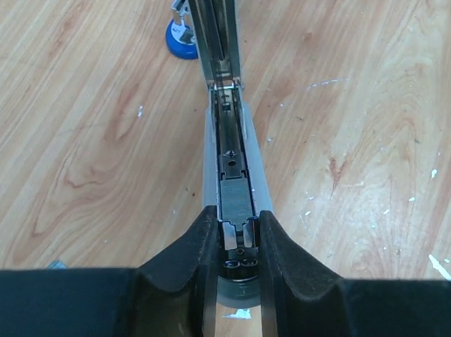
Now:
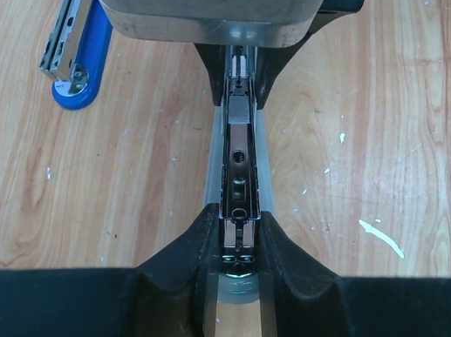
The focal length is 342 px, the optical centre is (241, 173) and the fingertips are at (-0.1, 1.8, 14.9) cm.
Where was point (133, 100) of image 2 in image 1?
[243, 69]
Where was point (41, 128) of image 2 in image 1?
[143, 65]
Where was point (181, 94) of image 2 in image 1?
[292, 80]
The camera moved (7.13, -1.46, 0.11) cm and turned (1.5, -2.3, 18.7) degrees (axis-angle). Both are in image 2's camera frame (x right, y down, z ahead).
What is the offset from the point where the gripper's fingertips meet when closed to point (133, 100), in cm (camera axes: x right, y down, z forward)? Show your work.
Match in image 1: (243, 69)
Lens distortion: small
Corrected for the turn = (243, 69) rotated by (-1.5, 2.3, -18.7) degrees = (225, 81)
Parallax in x = 225 - 133 = 92 px
Pixels from centre = 225 - 241 = -16 px
Depth = (focal length * move right - pixels from centre * move ahead) / parallax = (342 * 7.13 - (-16) * 0.11) / 92 = (2438.46 - (-1.76)) / 92 = 2440.22 / 92 = 26.5 cm
Right of the camera = (x - centre x) * depth / focal length = (133 - 241) * 26.5 / 342 = -8.4 cm
Down from the camera = (y - centre y) * depth / focal length = (100 - 173) * 26.5 / 342 = -5.7 cm
From the fingertips = (right, down, depth) - fingertips = (-8.4, -5.7, 26.5) - (-0.1, 1.8, 14.9) = (-8.3, -7.5, 11.6) cm
Between the fingers? no
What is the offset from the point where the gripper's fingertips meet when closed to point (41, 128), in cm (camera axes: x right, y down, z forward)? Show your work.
Match in image 1: (143, 65)
Lens distortion: small
Corrected for the turn = (143, 65) rotated by (-1.5, 2.3, -18.7) degrees = (131, 110)
Parallax in x = 131 - 41 = 90 px
Pixels from centre = 131 - 241 = -110 px
Depth = (focal length * move right - pixels from centre * move ahead) / parallax = (342 * 7.13 - (-110) * 0.11) / 90 = (2438.46 - (-12.1)) / 90 = 2450.56 / 90 = 27.2 cm
Right of the camera: about -16.1 cm
Down from the camera: about -3.7 cm
From the fingertips = (right, down, depth) - fingertips = (-16.1, -3.7, 27.2) - (-0.1, 1.8, 14.9) = (-16.0, -5.5, 12.3) cm
Between the fingers? no
